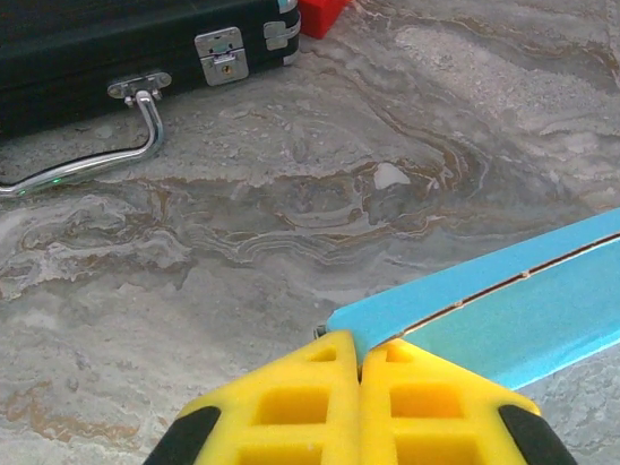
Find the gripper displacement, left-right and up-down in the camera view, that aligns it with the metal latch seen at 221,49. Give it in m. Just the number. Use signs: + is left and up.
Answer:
[0.080, 0.036]
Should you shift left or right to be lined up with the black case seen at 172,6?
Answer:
left
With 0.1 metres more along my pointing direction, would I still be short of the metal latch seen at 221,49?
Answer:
Yes.
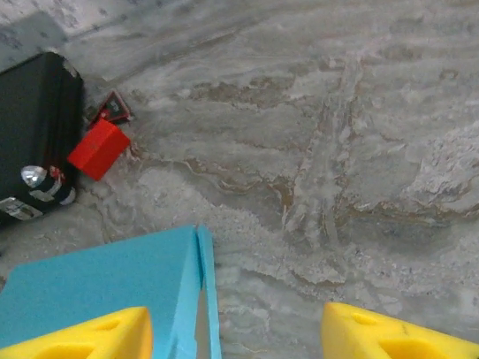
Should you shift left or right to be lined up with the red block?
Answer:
left
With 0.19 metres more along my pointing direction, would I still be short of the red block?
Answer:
Yes.
